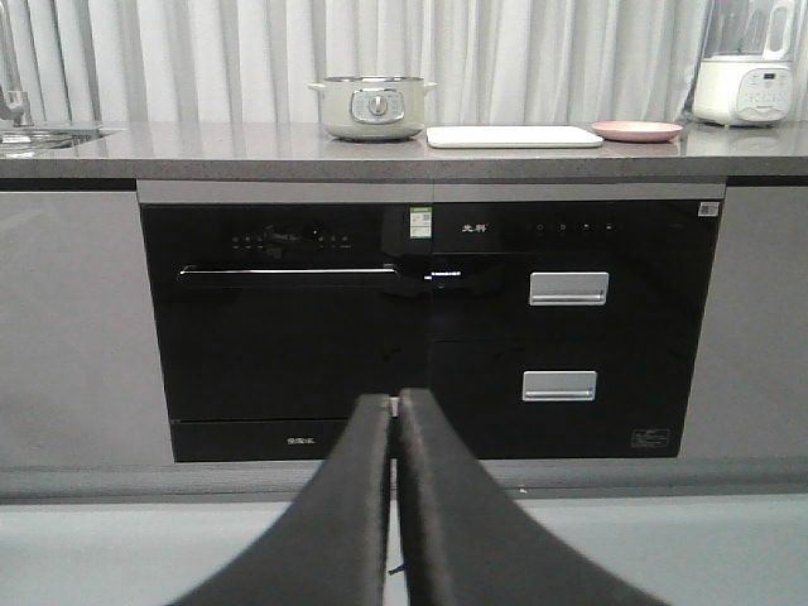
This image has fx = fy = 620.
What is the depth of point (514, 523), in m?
0.076
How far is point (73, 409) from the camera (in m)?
1.406
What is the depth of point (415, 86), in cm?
141.3
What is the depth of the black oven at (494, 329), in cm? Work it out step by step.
True size ≈ 113.9 cm
Edge pixels: (158, 332), (698, 328)
Size in pixels = √((698 - 158)² + (332 - 328)²) = 540 px
Depth = focal length × true size / size in pixels = 620 × 113.9 / 540 = 130.8 cm
